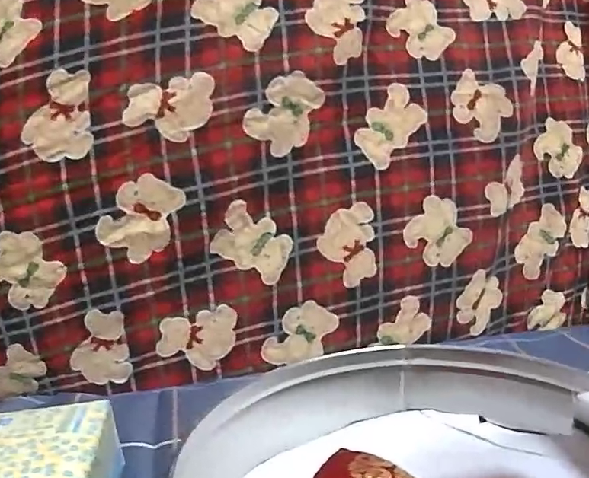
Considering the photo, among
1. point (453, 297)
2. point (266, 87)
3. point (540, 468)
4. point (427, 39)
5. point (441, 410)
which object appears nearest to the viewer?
point (540, 468)

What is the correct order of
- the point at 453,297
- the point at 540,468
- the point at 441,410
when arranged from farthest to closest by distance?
the point at 453,297, the point at 441,410, the point at 540,468

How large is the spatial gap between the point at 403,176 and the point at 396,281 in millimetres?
103

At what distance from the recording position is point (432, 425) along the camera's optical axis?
29.1 centimetres

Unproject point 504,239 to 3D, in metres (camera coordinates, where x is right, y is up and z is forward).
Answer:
(0.227, 0.009, 0.473)

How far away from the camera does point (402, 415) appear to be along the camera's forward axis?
301 millimetres

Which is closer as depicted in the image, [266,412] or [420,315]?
[266,412]

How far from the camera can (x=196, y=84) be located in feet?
1.19

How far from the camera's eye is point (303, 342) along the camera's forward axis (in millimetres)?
435

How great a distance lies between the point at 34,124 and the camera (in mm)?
322

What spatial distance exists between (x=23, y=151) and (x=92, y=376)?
209 mm

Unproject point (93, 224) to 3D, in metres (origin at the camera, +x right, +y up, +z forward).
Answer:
(-0.161, 0.018, 0.354)

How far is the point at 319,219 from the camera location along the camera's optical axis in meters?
0.42

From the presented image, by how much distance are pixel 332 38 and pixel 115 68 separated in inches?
7.21

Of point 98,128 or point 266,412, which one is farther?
point 98,128

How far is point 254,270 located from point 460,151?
23.5 centimetres

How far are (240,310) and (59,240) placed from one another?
171 mm

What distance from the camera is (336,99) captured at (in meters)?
0.41

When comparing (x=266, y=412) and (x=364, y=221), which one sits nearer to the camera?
(x=266, y=412)

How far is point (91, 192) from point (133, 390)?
0.607 ft

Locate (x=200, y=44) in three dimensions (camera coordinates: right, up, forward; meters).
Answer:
(-0.074, 0.165, 0.358)

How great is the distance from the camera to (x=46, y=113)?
324 mm

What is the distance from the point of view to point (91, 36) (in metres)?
0.32
